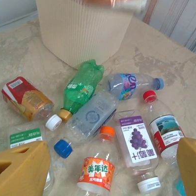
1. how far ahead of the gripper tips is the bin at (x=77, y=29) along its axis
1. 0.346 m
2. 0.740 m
1
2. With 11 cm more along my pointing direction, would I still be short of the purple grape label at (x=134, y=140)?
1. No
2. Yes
2
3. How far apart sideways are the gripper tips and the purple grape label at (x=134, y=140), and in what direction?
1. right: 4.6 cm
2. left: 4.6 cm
1
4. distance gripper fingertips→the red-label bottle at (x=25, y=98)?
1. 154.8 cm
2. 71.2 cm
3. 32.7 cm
3
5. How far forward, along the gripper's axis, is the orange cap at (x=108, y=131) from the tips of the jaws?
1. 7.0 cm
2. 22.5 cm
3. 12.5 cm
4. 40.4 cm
2
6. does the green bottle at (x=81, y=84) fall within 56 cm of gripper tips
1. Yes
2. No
1
